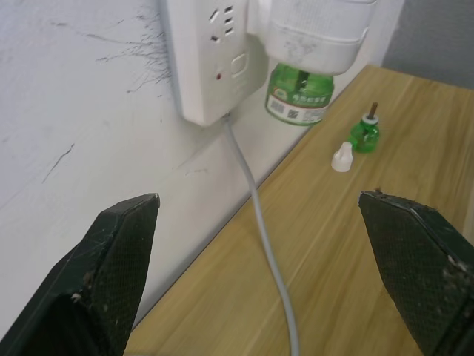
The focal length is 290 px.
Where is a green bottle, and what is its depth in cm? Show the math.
Pixel: (298, 94)
Opposite edges: (268, 89), (328, 104)
Size in pixels = sqrt((328 - 268)^2 + (104 - 89)^2) = 62 px
Actual size: about 4.3 cm
Distance from the camera = focal length * actual size / size in pixels = 290 * 4.3 / 62 = 20.1 cm
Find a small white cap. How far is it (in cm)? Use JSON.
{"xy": [341, 163], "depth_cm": 40.5}
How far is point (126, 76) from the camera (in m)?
0.174
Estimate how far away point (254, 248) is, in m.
0.343
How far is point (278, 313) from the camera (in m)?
0.296
